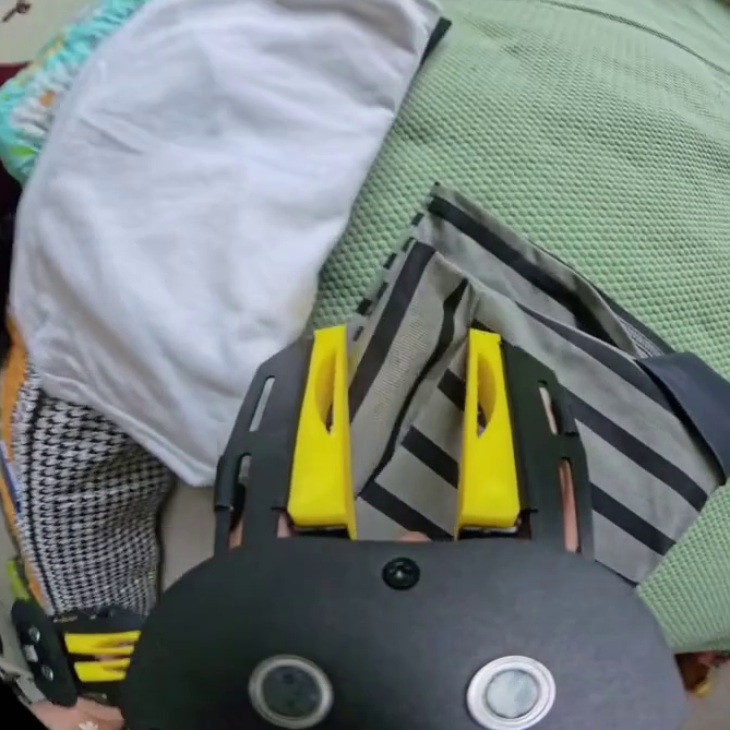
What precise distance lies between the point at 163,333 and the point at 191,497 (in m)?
0.920

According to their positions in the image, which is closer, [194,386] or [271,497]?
[271,497]

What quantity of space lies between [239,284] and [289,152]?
0.257 ft

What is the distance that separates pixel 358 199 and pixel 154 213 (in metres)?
0.139

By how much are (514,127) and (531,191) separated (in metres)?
0.061

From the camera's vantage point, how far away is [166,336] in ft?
0.456

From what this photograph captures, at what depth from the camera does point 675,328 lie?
0.468 ft

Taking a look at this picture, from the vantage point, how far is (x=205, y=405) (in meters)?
0.149

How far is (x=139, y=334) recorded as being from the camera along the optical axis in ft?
0.459

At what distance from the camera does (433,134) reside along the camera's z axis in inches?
7.53

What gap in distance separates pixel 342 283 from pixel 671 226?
10.40 inches

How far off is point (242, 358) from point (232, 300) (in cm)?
2.8

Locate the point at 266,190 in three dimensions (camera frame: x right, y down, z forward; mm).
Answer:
(-54, -89, 140)

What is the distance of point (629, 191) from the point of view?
150 millimetres

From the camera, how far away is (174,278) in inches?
5.36

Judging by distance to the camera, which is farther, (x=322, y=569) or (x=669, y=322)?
(x=669, y=322)

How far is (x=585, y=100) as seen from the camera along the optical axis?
0.150m

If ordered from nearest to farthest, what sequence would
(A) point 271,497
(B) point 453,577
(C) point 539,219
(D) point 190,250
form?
1. (B) point 453,577
2. (A) point 271,497
3. (D) point 190,250
4. (C) point 539,219

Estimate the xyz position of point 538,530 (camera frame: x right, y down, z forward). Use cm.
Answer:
(3.6, 3.7, 5.3)

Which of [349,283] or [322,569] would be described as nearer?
[322,569]

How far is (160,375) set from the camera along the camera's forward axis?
148 millimetres

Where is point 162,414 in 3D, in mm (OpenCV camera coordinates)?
(-122, 30, 163)

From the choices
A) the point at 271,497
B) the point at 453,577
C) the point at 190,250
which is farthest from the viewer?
the point at 190,250
